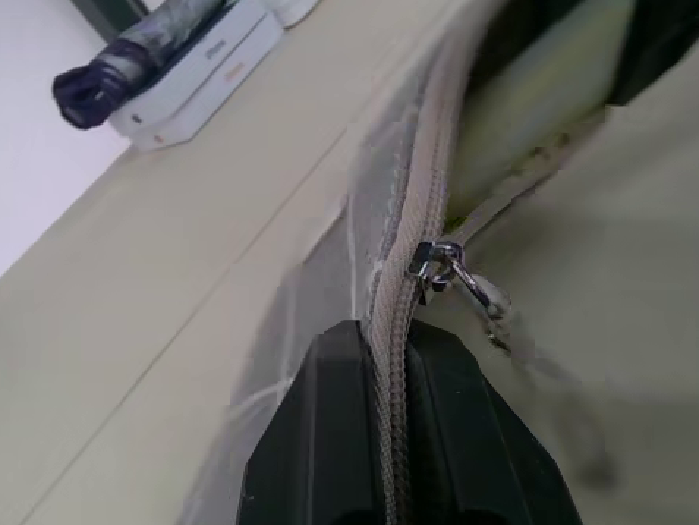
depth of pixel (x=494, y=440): 64 millimeters.
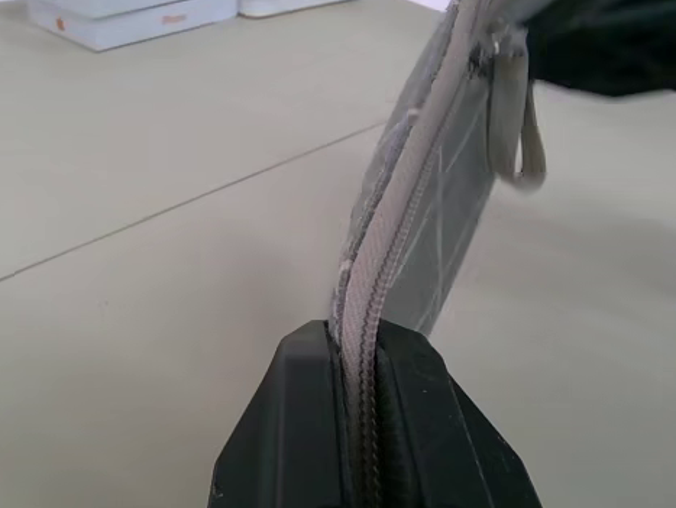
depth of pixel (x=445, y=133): 97 millimeters.
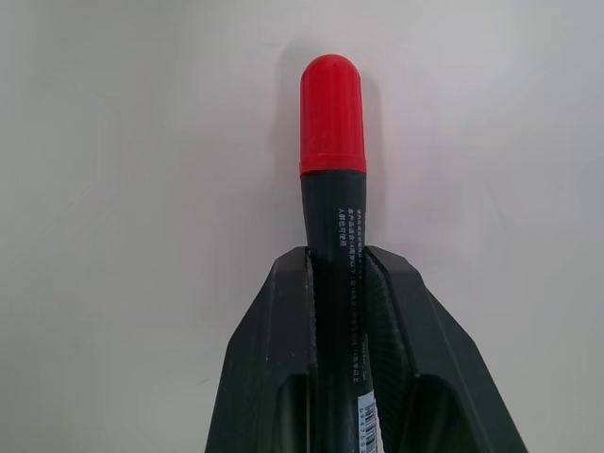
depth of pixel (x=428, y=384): 59 millimeters.
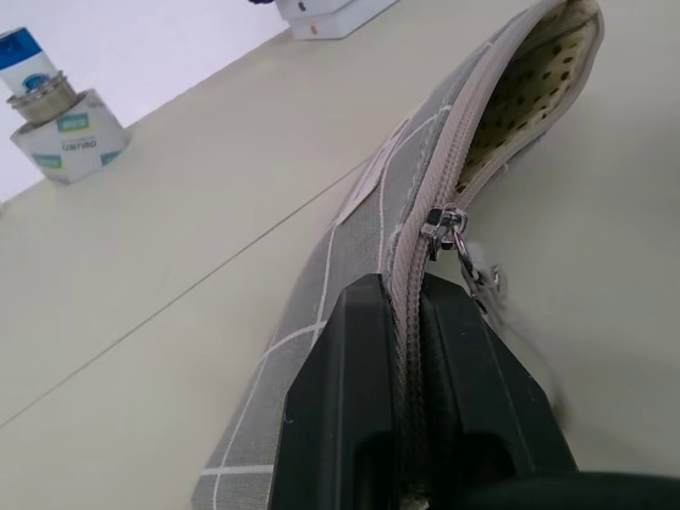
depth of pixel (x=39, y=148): 455 millimeters.
